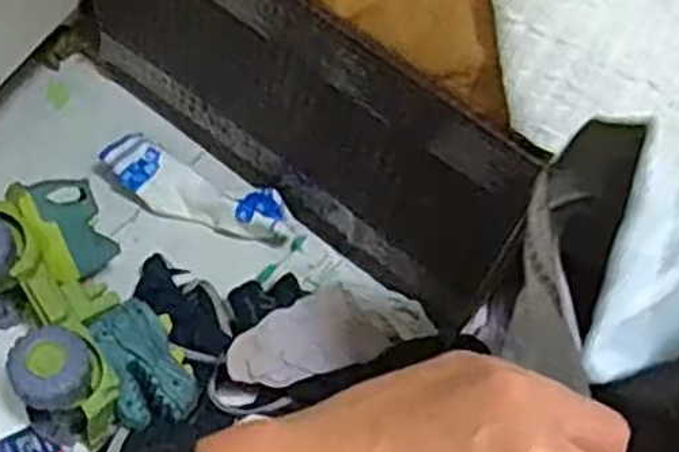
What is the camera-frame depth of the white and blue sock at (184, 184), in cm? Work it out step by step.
Edge pixels: (99, 152), (298, 236)
Real size across the view ≈ 19.2 cm
Size in the image = √((298 − 99)² + (236 − 152)²) = 216 px
Focal length ≈ 870 px
Depth = focal length × real size / size in the image = 870 × 19.2 / 216 = 77.3 cm
